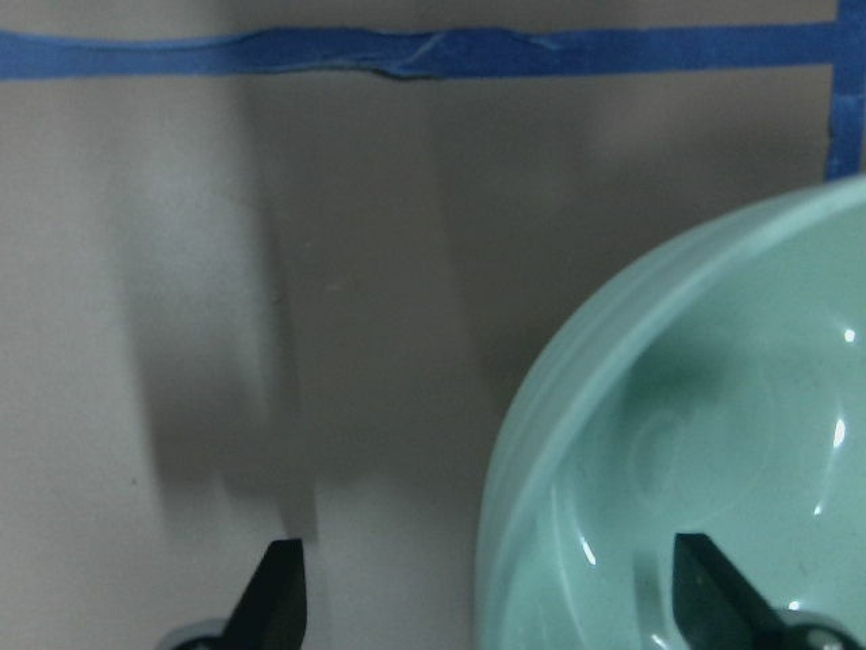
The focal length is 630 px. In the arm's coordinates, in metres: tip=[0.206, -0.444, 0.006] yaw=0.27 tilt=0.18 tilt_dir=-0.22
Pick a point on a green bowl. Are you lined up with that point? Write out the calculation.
Green bowl: pixel (696, 402)
Spot straight below the gripper: (485, 552)
Error right in the picture ≈ 0.057 m
Error up in the picture ≈ 0.036 m
Picture right, in the arm's axes = (cos(yaw), sin(yaw)) = (cos(0.27), sin(0.27)) = (0.964, 0.267)
Picture up, in the arm's axes = (-sin(yaw), cos(yaw)) = (-0.267, 0.964)
Move = error right × picture right + error up × picture up = 0.057 × (0.964, 0.267) + 0.036 × (-0.267, 0.964) = (0.045, 0.050) m
New position = tip + move = (0.206, -0.444) + (0.045, 0.050) = (0.251, -0.394) m
Length of the move = √(0.045² + 0.050²) = 0.067 m
Lined up (within 0.02 m)? 0.067 ≥ 0.02, so no
